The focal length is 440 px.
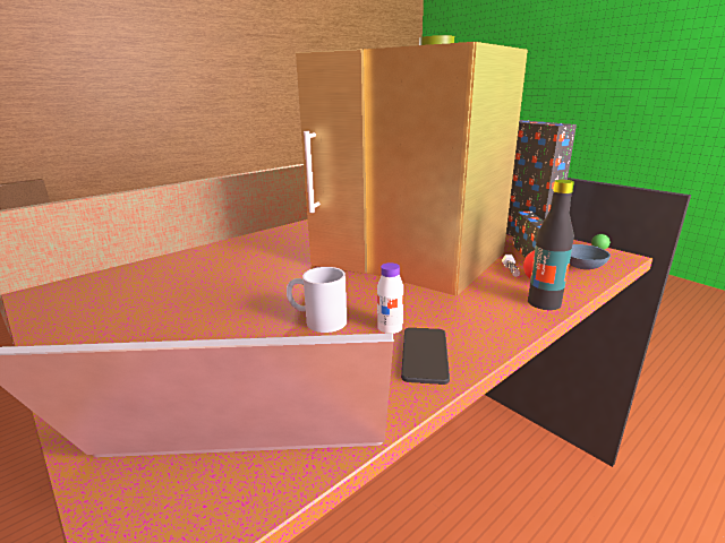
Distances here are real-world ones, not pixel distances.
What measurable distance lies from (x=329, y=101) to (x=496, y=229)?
1.496 feet

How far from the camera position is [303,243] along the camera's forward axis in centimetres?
116.2

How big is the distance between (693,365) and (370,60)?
1.923 meters

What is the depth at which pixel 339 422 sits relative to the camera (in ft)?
1.519

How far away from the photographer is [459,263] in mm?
839

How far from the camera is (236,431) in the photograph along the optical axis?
469 mm

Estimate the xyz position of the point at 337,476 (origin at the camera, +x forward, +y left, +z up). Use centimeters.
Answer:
(47.3, 2.8, -22.2)

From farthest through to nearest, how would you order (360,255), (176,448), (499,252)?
(499,252) > (360,255) > (176,448)

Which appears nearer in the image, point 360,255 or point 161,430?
point 161,430

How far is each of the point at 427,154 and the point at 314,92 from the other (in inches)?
10.22

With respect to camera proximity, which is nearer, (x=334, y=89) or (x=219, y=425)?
(x=219, y=425)

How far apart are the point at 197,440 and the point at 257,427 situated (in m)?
0.077

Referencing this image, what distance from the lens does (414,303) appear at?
837 millimetres

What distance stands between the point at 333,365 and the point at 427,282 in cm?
54.1

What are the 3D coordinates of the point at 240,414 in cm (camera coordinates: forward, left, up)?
(44.0, 12.2, -14.4)

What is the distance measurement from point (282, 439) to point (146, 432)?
142 millimetres

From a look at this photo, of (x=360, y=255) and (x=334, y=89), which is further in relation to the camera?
(x=360, y=255)

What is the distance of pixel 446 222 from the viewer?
0.821 m

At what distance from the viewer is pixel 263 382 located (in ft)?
1.296

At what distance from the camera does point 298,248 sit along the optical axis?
1.130 meters

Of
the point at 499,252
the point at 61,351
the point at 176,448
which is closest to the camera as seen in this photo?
the point at 61,351

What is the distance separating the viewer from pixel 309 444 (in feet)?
1.647

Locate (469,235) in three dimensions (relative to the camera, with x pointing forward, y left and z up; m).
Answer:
(0.849, -0.208, 0.069)
